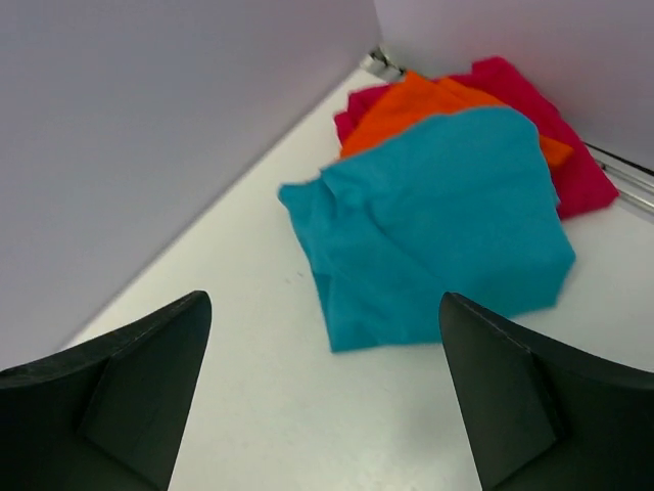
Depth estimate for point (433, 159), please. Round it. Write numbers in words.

Thirty-six centimetres.

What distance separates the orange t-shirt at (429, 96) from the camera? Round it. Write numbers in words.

Forty-three centimetres.

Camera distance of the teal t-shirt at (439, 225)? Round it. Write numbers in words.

Thirty-five centimetres.

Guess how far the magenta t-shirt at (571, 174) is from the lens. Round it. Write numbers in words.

Thirty-six centimetres.

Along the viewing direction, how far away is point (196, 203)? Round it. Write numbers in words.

Fifty-three centimetres.

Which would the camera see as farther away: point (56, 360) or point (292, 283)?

Point (292, 283).

